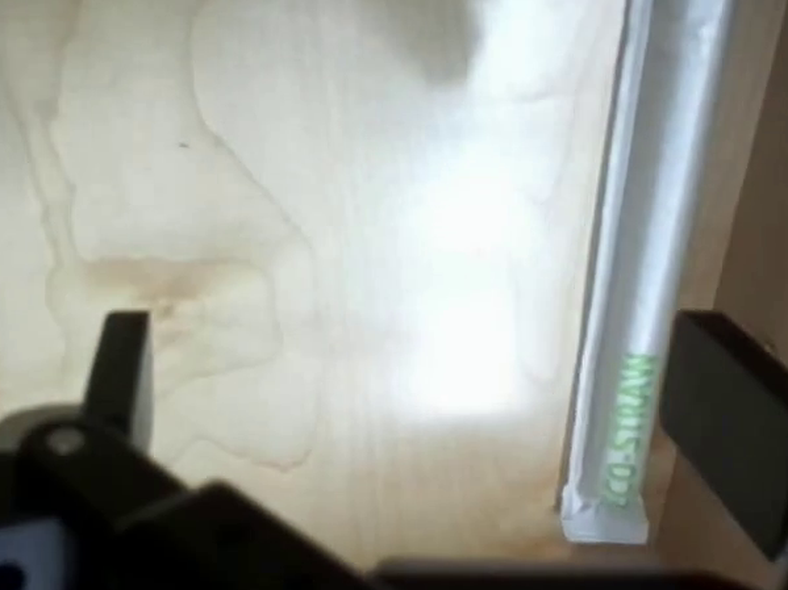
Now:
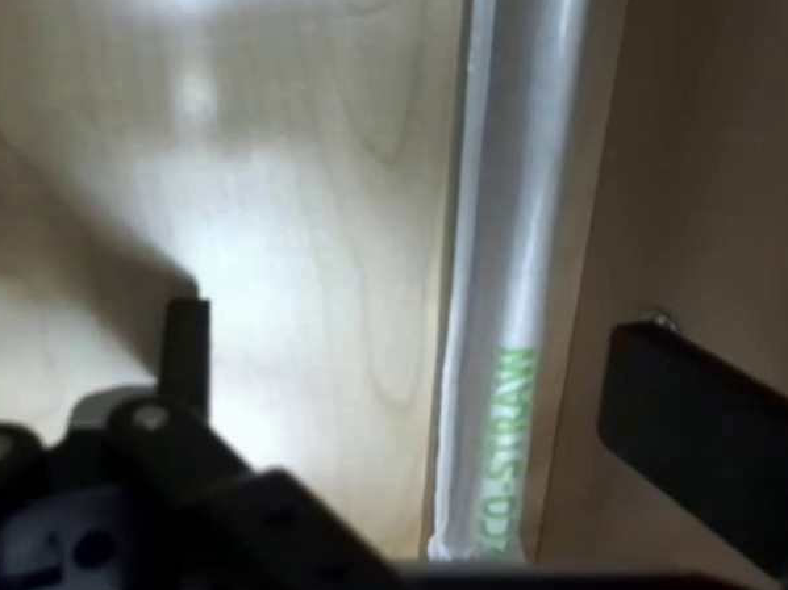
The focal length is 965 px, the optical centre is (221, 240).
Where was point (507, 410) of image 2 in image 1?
[630, 399]
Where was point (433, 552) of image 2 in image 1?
[567, 499]
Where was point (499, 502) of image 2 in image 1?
[621, 468]
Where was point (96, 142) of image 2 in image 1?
[318, 184]
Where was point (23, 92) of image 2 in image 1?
[270, 151]
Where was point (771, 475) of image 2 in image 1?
on the gripper
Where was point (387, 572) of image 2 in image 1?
on the gripper
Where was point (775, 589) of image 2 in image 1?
on the gripper
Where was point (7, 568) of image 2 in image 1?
on the gripper
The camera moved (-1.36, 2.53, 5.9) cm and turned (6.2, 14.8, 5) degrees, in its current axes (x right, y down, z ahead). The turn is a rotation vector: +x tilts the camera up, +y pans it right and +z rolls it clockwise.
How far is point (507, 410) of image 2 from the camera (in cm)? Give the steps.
Same point in image 1: (630, 399)
Lens distortion: small
Corrected for the turn = (630, 399) rotated by (-6.2, -14.8, -5) degrees = (381, 469)
Shift in x = 381 − 507 = -126 px
Pixels from centre = 381 − 221 = 160 px
Depth = (focal length × move right − pixels from centre × move ahead) ÷ shift = (965 × (-1.36) − 160 × 5.9) ÷ (-126) = (-1312.4 − 944) ÷ (-126) = -2256.4 ÷ (-126) = 17.9 cm
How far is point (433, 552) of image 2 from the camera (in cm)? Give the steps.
Same point in image 1: (567, 499)
Lens distortion: small
Corrected for the turn = (567, 499) rotated by (-6.2, -14.8, -5) degrees = (336, 576)
Shift in x = 336 − 433 = -97 px
Pixels from centre = 336 − 221 = 115 px
Depth = (focal length × move right − pixels from centre × move ahead) ÷ shift = (965 × (-1.36) − 115 × 5.9) ÷ (-97) = (-1312.4 − 678.5) ÷ (-97) = -1990.9 ÷ (-97) = 20.5 cm
